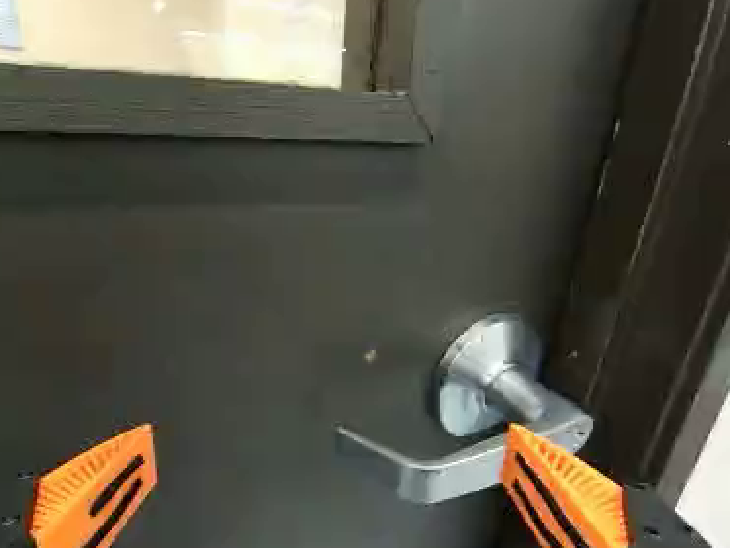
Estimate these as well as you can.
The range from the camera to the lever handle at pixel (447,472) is 21.1cm.
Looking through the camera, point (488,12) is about 23.4cm away.
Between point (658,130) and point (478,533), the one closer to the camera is point (658,130).
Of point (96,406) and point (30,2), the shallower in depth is point (30,2).
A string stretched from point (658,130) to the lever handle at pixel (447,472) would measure 22.2cm.
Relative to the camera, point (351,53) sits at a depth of 21.6cm.
